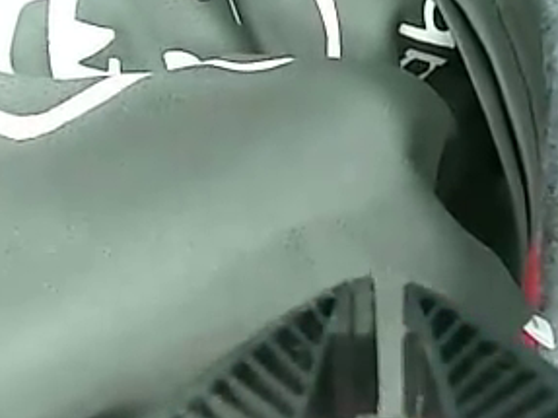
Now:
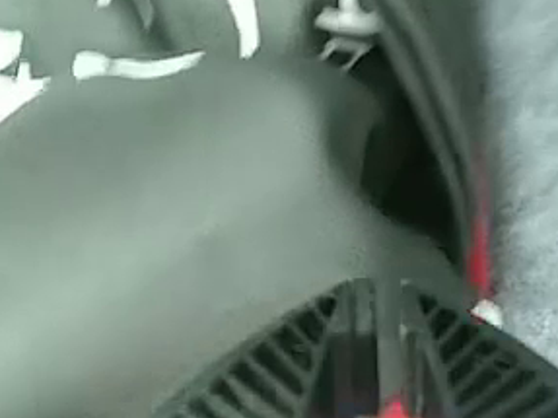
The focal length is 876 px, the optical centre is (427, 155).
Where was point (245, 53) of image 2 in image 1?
[333, 54]
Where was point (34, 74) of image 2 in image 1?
[124, 70]
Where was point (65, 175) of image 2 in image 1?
[155, 164]
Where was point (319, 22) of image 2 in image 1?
[403, 30]
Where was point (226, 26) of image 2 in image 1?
[314, 32]
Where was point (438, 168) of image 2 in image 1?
[501, 182]
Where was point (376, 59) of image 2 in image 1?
[453, 70]
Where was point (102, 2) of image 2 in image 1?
[198, 2]
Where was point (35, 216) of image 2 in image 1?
[125, 202]
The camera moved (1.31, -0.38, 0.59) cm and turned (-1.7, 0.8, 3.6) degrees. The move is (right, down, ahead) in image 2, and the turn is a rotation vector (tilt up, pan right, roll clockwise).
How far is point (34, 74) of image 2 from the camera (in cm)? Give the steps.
Same point in image 1: (124, 70)
Lens distortion: small
Corrected for the turn = (124, 70) rotated by (1.7, -0.8, -3.6) degrees = (104, 63)
Shift in x = 104 − 34 = 70 px
Pixels from centre = 104 − 427 = -323 px
Depth = (focal length × move right − pixels from centre × move ahead) ÷ shift = (876 × 1.31 − (-323) × 0.59) ÷ 70 = (1147.56 − (-190.57)) ÷ 70 = 1338.13 ÷ 70 = 19.1 cm
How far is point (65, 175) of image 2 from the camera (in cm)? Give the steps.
Same point in image 1: (155, 164)
Lens distortion: small
Corrected for the turn = (155, 164) rotated by (1.7, -0.8, -3.6) degrees = (142, 156)
Shift in x = 142 − 65 = 77 px
Pixels from centre = 142 − 427 = -285 px
Depth = (focal length × move right − pixels from centre × move ahead) ÷ shift = (876 × 1.31 − (-285) × 0.59) ÷ 77 = (1147.56 − (-168.15)) ÷ 77 = 1315.71 ÷ 77 = 17.1 cm
